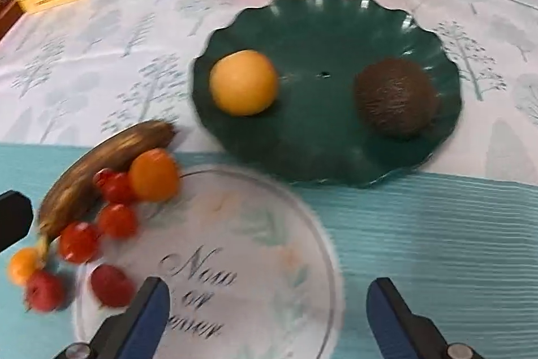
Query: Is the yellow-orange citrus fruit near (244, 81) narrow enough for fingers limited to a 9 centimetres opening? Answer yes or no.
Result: Yes.
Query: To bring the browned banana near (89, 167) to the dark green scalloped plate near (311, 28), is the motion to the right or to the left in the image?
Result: right
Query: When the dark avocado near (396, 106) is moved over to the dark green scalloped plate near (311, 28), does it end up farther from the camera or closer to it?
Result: farther
